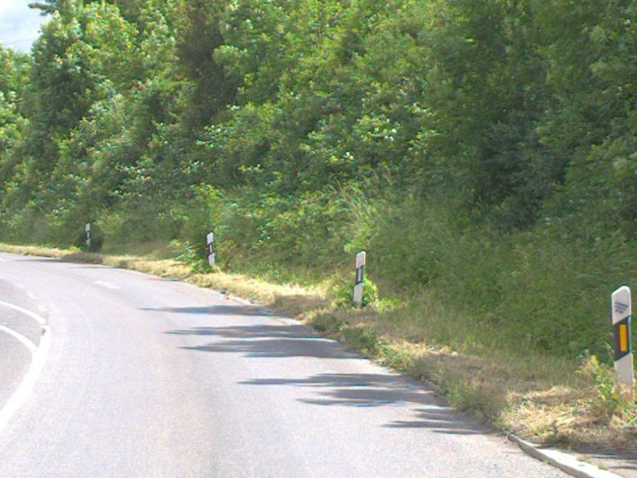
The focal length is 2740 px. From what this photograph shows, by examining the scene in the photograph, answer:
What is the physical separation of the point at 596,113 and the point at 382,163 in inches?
848

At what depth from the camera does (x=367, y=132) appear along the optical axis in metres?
59.1

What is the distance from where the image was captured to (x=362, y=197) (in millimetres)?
51078

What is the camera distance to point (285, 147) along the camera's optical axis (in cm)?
6881

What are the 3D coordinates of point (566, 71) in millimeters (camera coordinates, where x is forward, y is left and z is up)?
(36397, -3294, 2204)

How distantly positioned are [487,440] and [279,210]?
133 feet

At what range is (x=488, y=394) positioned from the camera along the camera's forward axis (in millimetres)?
21563

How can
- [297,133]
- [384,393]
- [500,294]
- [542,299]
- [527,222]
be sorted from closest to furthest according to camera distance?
[384,393]
[542,299]
[500,294]
[527,222]
[297,133]

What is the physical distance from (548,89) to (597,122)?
5490mm

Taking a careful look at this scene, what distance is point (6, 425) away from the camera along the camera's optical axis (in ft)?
64.2

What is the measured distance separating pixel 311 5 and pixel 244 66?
7.24 metres

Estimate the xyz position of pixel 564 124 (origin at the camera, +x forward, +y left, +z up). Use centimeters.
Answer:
(3602, -323, 150)

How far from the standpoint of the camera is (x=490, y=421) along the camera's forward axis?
20.9m

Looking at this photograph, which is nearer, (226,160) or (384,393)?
(384,393)

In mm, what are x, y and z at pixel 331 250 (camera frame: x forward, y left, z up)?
(53738, -251, -222)

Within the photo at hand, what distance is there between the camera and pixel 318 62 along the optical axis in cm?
7038

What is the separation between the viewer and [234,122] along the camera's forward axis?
79.3 metres

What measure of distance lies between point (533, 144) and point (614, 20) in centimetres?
952

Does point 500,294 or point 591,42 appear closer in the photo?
point 591,42

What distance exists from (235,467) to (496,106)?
841 inches

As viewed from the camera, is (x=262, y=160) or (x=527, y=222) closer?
(x=527, y=222)

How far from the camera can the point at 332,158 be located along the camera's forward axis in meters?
62.7

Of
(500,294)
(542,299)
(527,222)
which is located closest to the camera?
(542,299)
